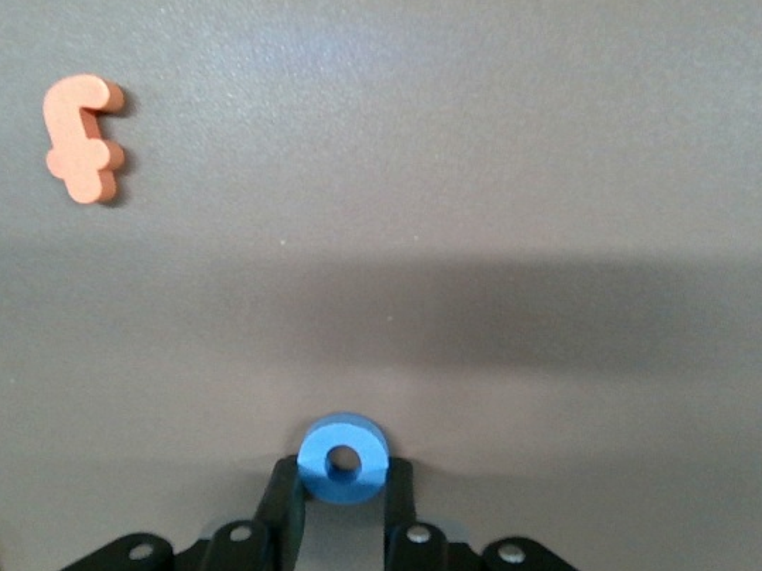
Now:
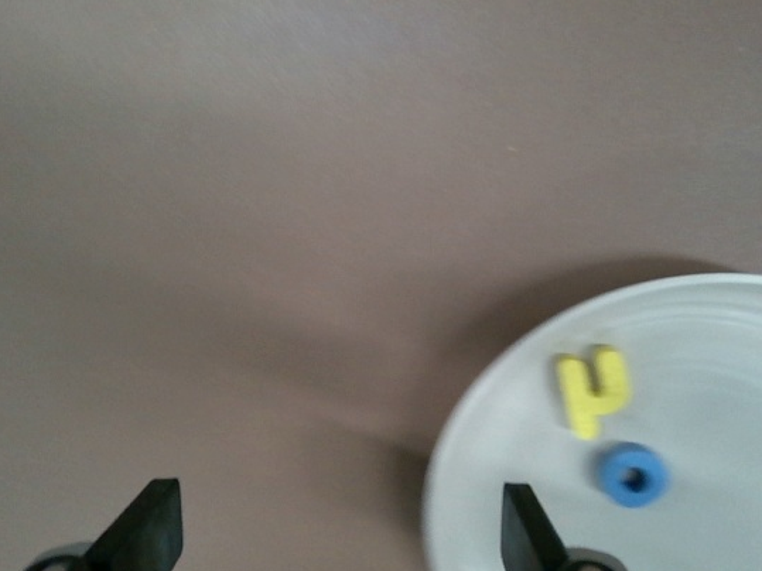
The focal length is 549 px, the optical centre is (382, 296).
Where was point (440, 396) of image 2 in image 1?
out of view
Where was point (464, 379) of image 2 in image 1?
out of view
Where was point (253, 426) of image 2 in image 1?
out of view
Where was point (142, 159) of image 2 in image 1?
[510, 6]
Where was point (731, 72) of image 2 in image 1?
out of view
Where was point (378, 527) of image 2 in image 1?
out of view
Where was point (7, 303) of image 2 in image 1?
[298, 341]
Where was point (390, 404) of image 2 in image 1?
out of view
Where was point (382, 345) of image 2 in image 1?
out of view
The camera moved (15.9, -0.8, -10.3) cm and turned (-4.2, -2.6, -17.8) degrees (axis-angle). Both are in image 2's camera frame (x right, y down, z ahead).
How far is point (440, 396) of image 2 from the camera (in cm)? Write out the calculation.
Match in image 1: out of view, so can't triangulate
Depth by eye ≈ 22.9 cm
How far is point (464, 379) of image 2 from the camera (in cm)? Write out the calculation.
Match in image 1: out of view, so can't triangulate
Depth by eye ≈ 22.6 cm
